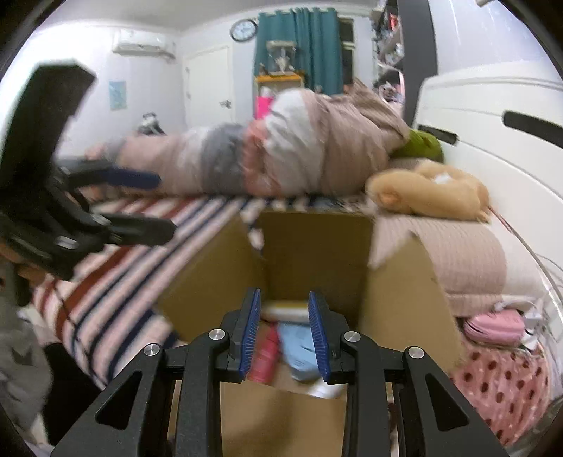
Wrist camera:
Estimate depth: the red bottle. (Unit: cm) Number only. 22.3
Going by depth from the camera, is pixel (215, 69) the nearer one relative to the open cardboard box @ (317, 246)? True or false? False
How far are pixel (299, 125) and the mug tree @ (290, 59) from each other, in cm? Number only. Mug tree not found
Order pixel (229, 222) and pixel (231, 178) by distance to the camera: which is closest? pixel (229, 222)
